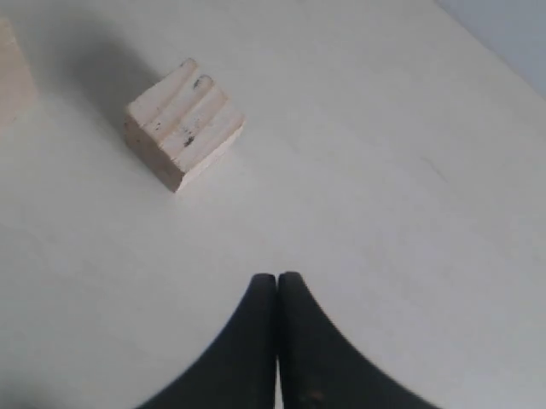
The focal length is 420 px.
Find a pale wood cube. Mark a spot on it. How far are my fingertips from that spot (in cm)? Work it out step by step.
Where the fingertips would meet: pixel (277, 306), depth ≈ 12.0 cm
Pale wood cube: pixel (182, 123), depth ≈ 23.1 cm
Forward = object depth − fingertip depth = 23.1 − 12.0 = 11.1 cm
Right of the fingertips ≈ -5.0 cm
Down from the fingertips ≈ -6.9 cm
Total distance = √(forward² + right² + down²) = √(11.1² + (-5.0)² + (-6.9)²) = 14.0 cm
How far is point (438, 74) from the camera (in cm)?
36.4
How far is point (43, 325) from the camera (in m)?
0.23
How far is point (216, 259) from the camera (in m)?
0.27
